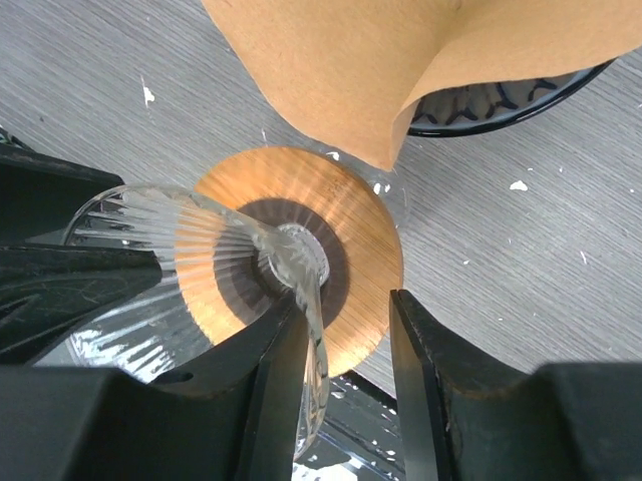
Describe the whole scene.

A clear ribbed cone sits over a round wooden ring on a grey, streaked surface, with black gripper parts reaching in from the left and bottom. At the top, a piece of brown paper hangs over a dark-rimmed ribbed item. Small white flecks are scattered over the surface.

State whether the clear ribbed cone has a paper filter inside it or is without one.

Without one

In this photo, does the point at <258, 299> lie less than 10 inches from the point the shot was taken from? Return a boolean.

True

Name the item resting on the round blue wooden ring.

The ring is light brown, not blue; a clear ribbed cone rests on it.

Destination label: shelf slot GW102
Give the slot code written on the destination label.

The slot code is GW102.

